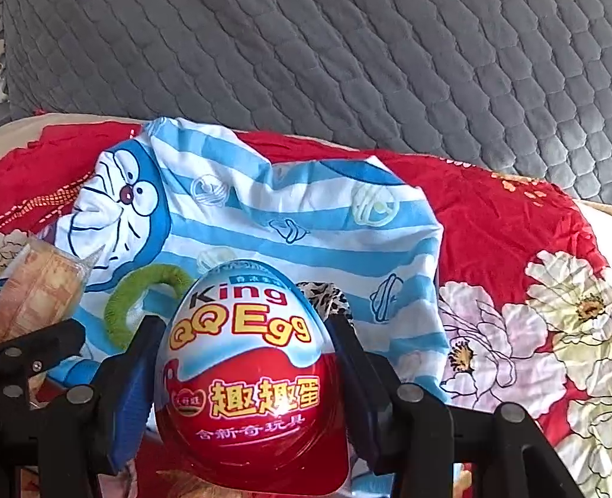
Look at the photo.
1. Find the distance between the point at (360, 492) and the camera.
around 14.0 centimetres
2. How far is it from the point at (504, 237) over to the point at (213, 3)?
around 50.0 centimetres
3. Roughly how far is the point at (321, 348) from the point at (461, 189) in the actual scene?
around 35.6 centimetres
4. Estimate the true distance between the point at (360, 492) and the point at (400, 360).
around 8.2 centimetres
